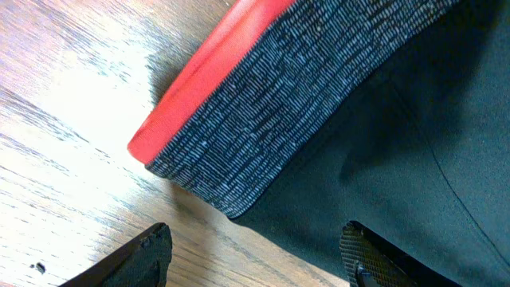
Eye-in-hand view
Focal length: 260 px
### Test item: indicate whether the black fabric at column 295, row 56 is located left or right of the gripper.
Should be right.

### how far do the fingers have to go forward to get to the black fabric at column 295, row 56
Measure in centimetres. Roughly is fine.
Around 1 centimetre forward.

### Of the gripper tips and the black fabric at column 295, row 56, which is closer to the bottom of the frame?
The gripper tips are nearer the bottom of the frame than the black fabric at column 295, row 56.

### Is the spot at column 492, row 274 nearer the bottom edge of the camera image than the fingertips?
Yes.

